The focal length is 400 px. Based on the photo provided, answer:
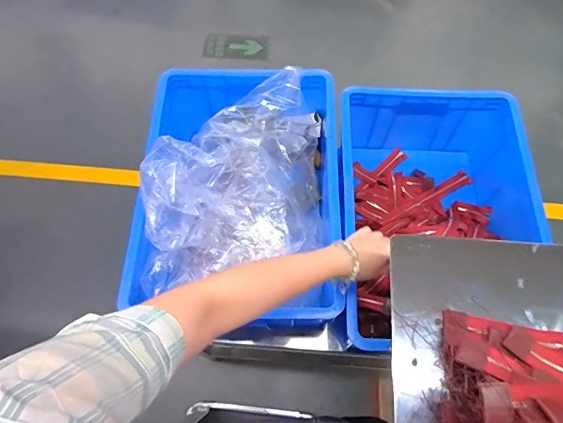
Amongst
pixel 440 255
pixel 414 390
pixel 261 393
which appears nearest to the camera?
pixel 414 390

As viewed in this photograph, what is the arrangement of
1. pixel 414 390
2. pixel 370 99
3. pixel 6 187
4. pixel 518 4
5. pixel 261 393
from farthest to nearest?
pixel 518 4, pixel 6 187, pixel 261 393, pixel 370 99, pixel 414 390

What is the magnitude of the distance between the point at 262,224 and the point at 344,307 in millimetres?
257

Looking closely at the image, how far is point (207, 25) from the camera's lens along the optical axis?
2124mm

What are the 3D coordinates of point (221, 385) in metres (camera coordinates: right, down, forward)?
(-0.186, 0.542, 1.262)

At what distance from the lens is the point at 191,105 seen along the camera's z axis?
88.2cm

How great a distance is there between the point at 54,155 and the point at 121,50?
2.368ft

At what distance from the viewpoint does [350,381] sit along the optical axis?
1173 mm

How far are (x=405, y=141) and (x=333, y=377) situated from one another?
0.73m

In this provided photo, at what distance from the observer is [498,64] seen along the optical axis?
2067 mm

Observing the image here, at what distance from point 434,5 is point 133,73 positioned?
162.2 cm

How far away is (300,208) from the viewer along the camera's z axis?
2.884ft

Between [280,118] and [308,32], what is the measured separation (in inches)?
57.93

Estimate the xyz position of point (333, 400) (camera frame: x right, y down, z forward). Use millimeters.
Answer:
(154, 557, 1174)

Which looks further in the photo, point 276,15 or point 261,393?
point 276,15

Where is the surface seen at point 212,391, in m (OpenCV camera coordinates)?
(-0.212, 0.557, 1.251)

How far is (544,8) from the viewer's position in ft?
6.34

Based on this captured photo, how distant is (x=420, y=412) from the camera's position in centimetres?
40.5

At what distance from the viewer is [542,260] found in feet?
1.54

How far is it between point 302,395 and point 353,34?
1.85 meters

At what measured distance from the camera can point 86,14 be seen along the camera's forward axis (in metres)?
1.87

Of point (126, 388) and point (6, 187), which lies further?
point (6, 187)

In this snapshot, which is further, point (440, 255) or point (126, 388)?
point (440, 255)
